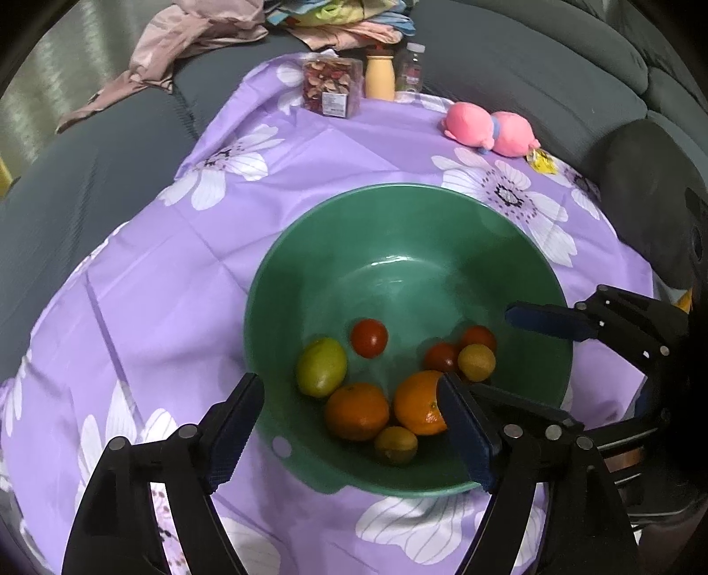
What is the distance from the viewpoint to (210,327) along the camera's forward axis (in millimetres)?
213

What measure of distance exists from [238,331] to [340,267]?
0.099 metres

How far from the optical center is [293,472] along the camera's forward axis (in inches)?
4.49

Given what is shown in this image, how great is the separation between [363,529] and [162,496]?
159 millimetres

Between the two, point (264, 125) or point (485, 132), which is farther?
point (264, 125)

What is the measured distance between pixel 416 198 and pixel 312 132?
24.0 cm

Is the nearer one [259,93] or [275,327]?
[275,327]

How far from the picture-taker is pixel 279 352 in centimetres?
16.9

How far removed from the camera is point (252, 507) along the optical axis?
5.67 inches

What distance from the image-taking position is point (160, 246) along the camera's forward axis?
268 millimetres

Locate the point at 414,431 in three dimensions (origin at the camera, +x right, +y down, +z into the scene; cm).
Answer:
(3.9, 8.2, 15.6)

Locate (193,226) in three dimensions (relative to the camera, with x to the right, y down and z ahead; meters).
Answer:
(-0.193, -0.092, 0.279)

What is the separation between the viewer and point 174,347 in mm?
204

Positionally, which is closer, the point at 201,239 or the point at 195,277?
the point at 195,277

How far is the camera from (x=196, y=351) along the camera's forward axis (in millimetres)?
195

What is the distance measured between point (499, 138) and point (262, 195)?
0.398m

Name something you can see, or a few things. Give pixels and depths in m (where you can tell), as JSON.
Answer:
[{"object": "pink plush toy", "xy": [491, 126], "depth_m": 0.346}, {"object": "green bowl", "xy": [398, 220], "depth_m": 0.209}, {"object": "yellow-green lemon", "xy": [320, 367], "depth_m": 0.175}, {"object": "yellow bottle", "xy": [380, 74], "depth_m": 0.434}, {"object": "purple flowered cloth", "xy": [176, 288], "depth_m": 0.237}, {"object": "small clear bottle", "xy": [411, 66]}]

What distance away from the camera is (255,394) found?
9.9cm
